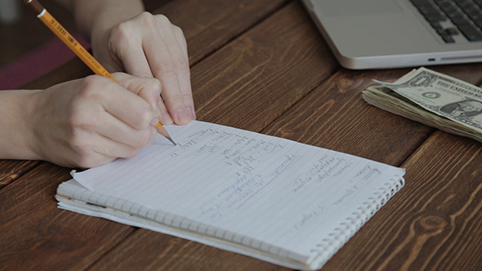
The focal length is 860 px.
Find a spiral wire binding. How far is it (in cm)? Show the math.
Pixel: (356, 220)
Endpoints: (314, 261), (402, 177)
Size in the image = √((402 − 314)² + (261 − 177)²) = 122 px
True size ≈ 8.6 cm
Depth = focal length × true size / size in the image = 860 × 8.6 / 122 = 60.6 cm
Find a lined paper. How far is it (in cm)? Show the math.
Pixel: (244, 187)
Endpoints: (75, 172), (396, 184)
Size in the image = √((396 − 75)² + (184 − 172)²) = 321 px
True size ≈ 23.9 cm
Depth = focal length × true size / size in the image = 860 × 23.9 / 321 = 64.0 cm
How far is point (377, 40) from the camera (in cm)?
81.9
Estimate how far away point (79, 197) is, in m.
0.638
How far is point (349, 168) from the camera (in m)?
0.653
